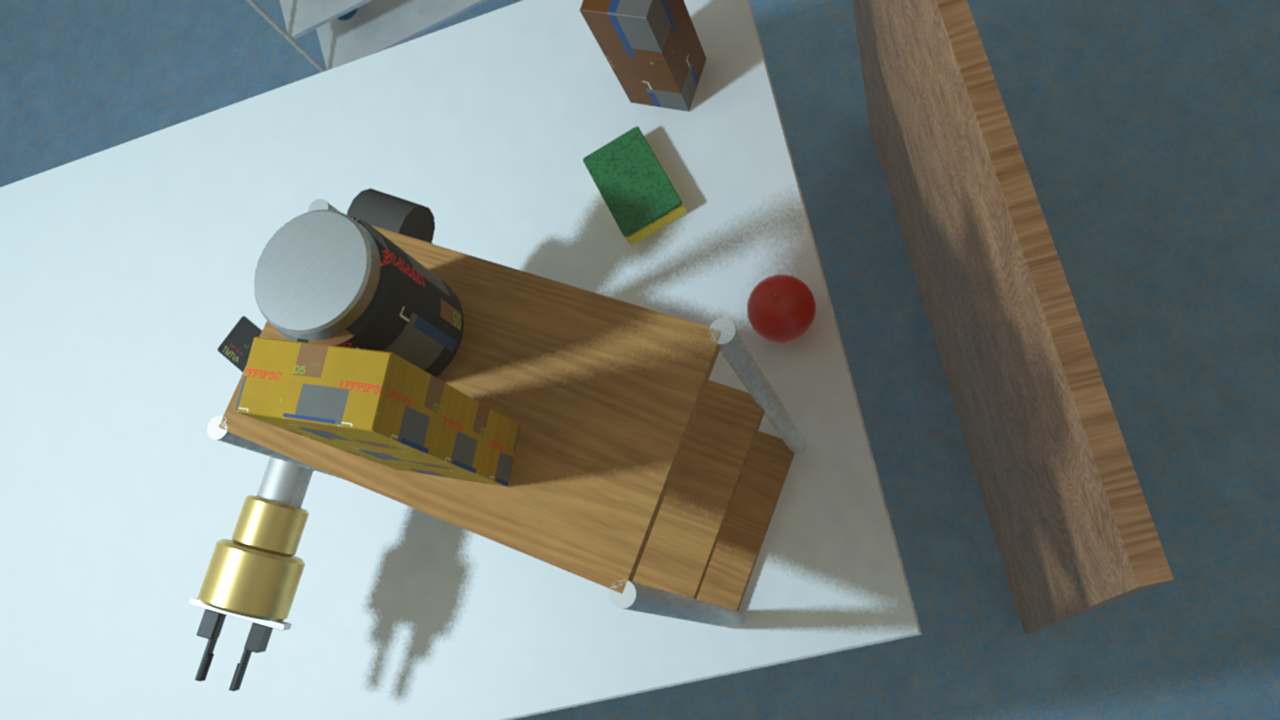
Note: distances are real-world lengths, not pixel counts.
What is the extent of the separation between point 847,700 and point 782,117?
981 mm

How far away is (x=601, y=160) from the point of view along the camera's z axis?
117.4 cm

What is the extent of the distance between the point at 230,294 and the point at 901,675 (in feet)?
3.537

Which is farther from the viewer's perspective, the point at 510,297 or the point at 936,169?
the point at 936,169

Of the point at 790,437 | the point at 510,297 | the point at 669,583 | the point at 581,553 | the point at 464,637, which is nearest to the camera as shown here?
the point at 581,553

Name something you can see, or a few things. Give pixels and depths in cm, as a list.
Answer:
- sponge [634, 186]: 115.4 cm
- box [649, 49]: 108.0 cm

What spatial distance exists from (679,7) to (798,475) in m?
0.505

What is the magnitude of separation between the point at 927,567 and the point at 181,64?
186.3 centimetres

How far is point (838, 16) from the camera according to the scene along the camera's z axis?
1.858 meters

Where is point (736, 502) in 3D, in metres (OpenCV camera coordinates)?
(0.097, 0.144, 1.044)

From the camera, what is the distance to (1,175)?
232.1cm

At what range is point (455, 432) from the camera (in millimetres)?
624

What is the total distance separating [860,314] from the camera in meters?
1.696

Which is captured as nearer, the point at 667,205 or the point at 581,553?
the point at 581,553

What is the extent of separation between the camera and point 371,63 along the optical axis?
4.403 feet

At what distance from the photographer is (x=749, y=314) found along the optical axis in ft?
3.466

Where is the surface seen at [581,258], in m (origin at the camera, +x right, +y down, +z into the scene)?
(-0.067, -0.116, 1.180)

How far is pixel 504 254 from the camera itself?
1209 mm
